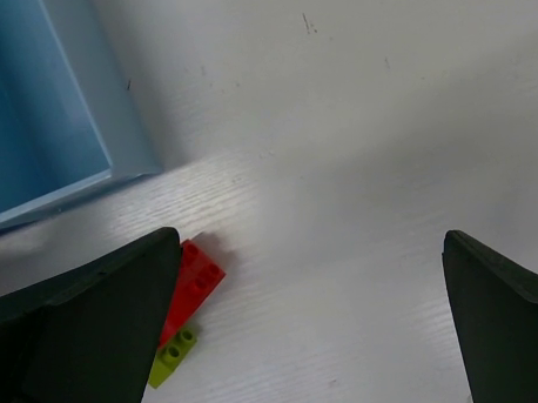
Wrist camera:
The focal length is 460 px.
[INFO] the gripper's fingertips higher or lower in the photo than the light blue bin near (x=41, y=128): lower
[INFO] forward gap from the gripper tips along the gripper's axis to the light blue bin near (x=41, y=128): 12.0 centimetres
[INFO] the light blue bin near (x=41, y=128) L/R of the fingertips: left
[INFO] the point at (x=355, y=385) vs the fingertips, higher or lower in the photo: lower
